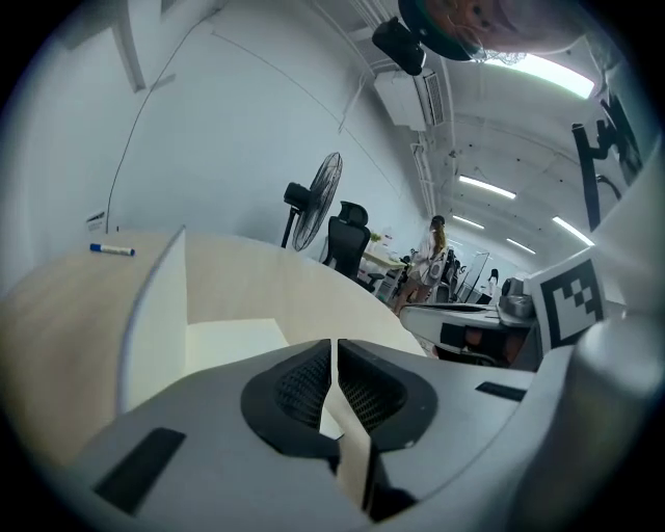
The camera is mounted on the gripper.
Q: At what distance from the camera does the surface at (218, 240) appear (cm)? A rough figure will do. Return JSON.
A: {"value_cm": 58}
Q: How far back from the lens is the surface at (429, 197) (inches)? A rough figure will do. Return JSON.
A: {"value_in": 164}
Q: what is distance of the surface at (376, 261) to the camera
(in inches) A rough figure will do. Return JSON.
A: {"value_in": 72}
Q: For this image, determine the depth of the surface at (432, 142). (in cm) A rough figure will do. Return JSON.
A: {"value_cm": 253}
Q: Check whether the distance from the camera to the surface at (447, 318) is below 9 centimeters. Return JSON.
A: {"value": false}
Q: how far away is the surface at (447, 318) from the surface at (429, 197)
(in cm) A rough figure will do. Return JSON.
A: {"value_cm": 537}
